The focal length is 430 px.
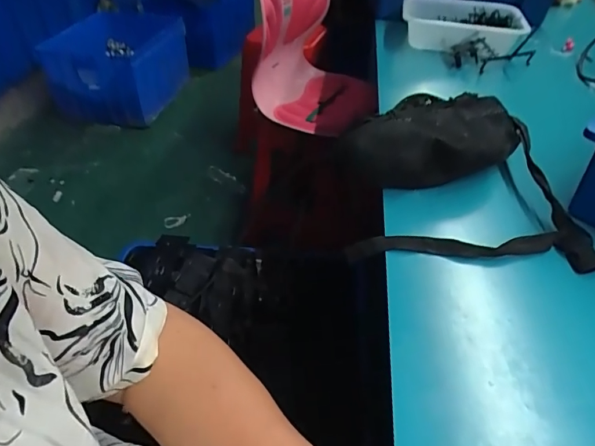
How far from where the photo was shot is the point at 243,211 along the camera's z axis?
1.624m

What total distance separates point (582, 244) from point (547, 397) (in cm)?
19.6

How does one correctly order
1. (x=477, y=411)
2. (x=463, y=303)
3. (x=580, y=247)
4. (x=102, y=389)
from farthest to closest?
(x=580, y=247)
(x=463, y=303)
(x=477, y=411)
(x=102, y=389)

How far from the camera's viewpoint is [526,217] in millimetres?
607

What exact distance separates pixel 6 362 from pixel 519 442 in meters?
0.339

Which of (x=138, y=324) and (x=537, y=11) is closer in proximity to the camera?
(x=138, y=324)

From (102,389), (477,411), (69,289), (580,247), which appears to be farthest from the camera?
(580,247)

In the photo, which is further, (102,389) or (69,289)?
(102,389)

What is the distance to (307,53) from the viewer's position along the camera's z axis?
5.771 feet

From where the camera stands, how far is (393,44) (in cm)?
103.5

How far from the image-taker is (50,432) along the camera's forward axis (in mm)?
215

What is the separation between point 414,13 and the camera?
3.390 ft

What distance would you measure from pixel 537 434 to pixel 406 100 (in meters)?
0.417

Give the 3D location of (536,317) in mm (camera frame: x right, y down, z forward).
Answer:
(226, 89, 414)

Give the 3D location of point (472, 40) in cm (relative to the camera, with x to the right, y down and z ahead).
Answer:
(35.5, -37.1, 88.7)

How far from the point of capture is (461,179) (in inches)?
22.37

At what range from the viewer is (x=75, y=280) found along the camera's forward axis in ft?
0.814

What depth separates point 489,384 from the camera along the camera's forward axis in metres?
0.359

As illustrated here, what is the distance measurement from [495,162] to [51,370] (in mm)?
548

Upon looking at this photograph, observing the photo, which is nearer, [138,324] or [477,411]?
[138,324]

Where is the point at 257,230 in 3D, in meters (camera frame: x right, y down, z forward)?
(-0.144, 0.028, 1.563)

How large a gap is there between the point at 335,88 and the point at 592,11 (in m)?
0.796

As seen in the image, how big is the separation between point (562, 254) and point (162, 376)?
0.429 metres
